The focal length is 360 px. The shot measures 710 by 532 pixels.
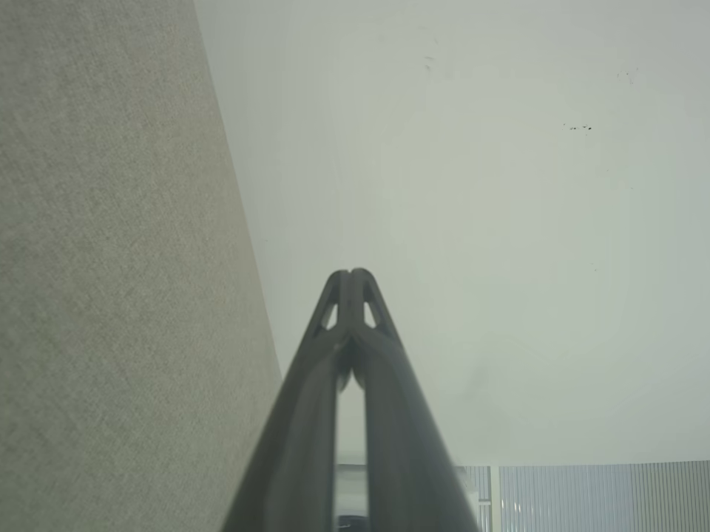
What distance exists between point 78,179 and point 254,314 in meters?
0.236

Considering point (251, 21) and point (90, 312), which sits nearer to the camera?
point (90, 312)

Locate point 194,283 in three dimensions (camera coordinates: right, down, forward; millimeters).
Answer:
(-114, 12, 261)

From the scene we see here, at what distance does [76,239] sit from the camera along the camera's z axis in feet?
0.531

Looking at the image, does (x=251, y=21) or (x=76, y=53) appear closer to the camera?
(x=76, y=53)

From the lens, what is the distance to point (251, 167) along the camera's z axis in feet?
1.790

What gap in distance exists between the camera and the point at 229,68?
0.480 m

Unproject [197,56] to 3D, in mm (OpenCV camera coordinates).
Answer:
(-116, -155, 262)

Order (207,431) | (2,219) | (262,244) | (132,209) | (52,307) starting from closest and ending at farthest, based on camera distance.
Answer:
(2,219) < (52,307) < (132,209) < (207,431) < (262,244)

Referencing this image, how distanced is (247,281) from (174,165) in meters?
0.150

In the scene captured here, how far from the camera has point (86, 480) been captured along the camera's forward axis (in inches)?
6.86

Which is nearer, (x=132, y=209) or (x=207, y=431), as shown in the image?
(x=132, y=209)

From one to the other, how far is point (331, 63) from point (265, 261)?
0.314 m

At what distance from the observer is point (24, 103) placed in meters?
0.134

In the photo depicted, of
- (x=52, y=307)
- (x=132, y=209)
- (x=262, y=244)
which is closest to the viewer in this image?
(x=52, y=307)

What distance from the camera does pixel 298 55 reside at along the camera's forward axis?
0.478 metres

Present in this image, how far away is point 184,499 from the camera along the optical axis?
0.841 feet

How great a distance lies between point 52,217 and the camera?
15.0cm

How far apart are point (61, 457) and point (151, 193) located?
0.449ft

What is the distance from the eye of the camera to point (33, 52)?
0.445 ft

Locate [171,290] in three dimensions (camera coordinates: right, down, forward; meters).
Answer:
(-0.116, 0.016, 0.232)

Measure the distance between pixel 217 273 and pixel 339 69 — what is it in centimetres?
34.7

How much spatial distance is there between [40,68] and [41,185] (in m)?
0.046
